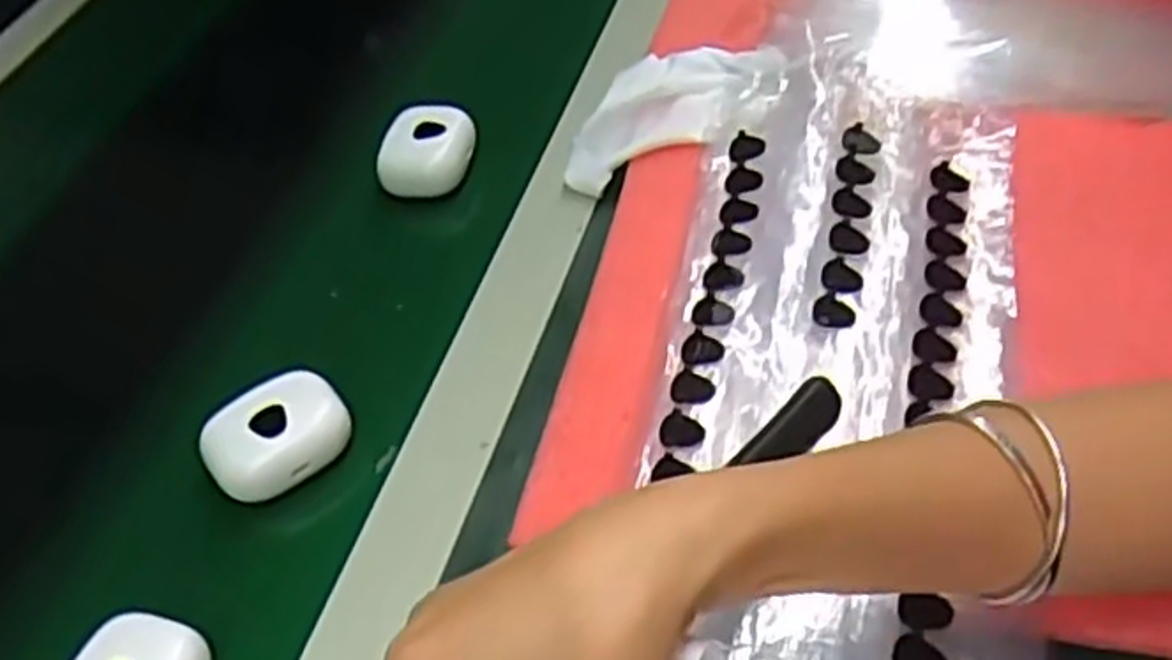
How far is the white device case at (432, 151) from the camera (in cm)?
56.9
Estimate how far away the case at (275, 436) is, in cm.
45.1
